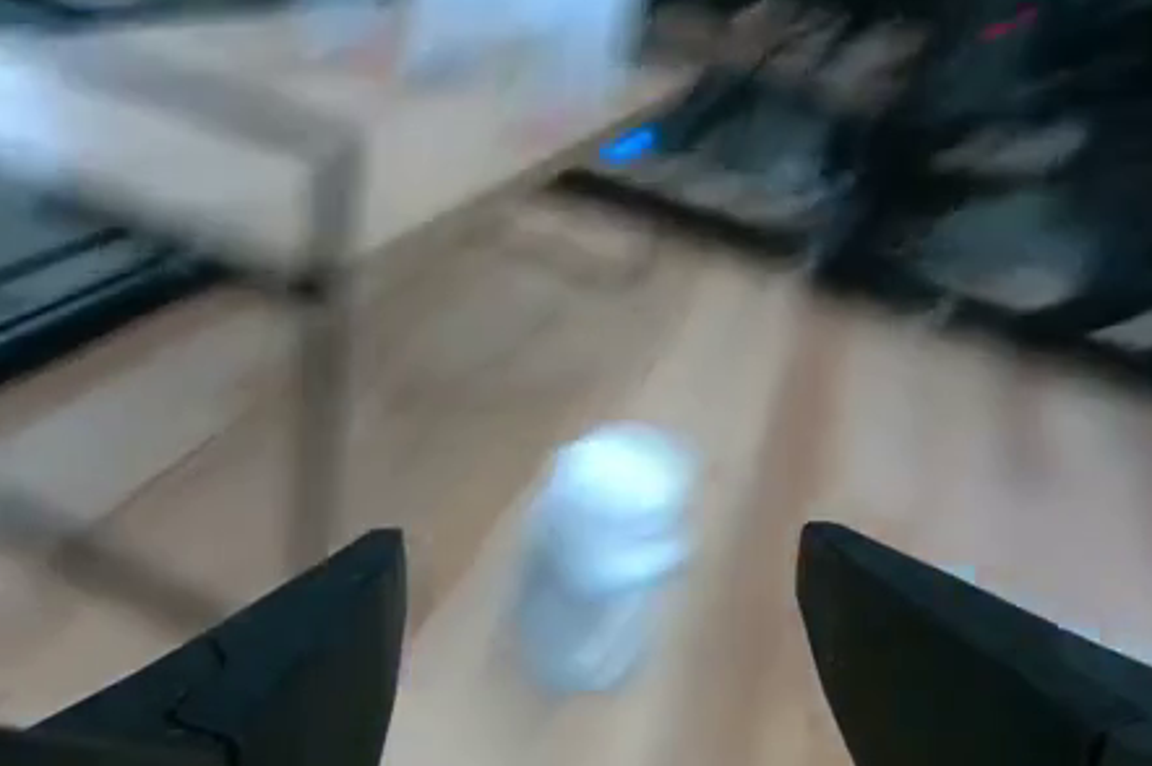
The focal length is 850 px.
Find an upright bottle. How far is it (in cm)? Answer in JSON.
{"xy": [592, 553], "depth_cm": 27.0}
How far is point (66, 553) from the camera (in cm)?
30.8
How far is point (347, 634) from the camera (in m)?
0.081
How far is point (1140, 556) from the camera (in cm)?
44.9
